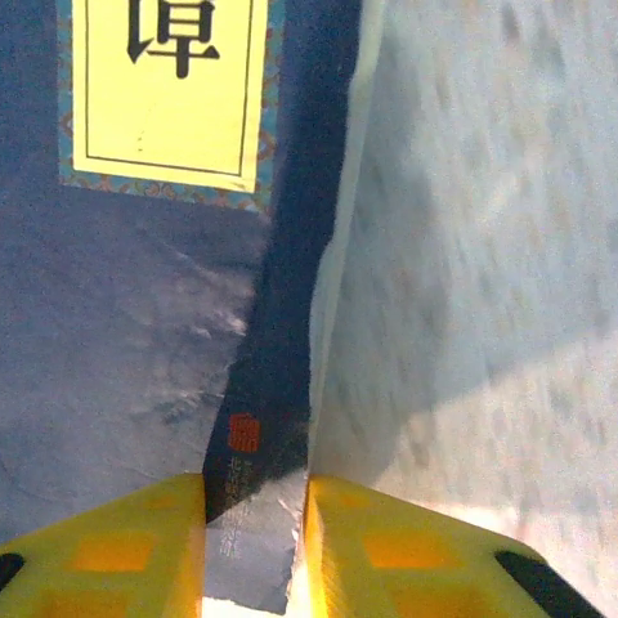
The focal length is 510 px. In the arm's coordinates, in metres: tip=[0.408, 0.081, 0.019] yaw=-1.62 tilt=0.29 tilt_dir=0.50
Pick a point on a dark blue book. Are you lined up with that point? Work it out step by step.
Dark blue book: at (28, 258)
Going straight down, the gripper lands at: (255, 501)
Error right in the picture ≈ -0.039 m
Error up in the picture ≈ 0.045 m
Picture right, in the arm's axes = (cos(yaw), sin(yaw)) = (cos(-1.62), sin(-1.62)) = (-0.049, -0.999)
Picture up, in the arm's axes = (-sin(yaw), cos(yaw)) = (0.999, -0.049)
Move = error right × picture right + error up × picture up = -0.039 × (-0.049, -0.999) + 0.045 × (0.999, -0.049) = (0.047, 0.037) m
Goal = tip + move = (0.408, 0.081) + (0.047, 0.037) = (0.455, 0.118) m
Length of the move = √(0.047² + 0.037²) = 0.060 m
Lined up (within 0.02 m)? 0.060 ≥ 0.02, so no
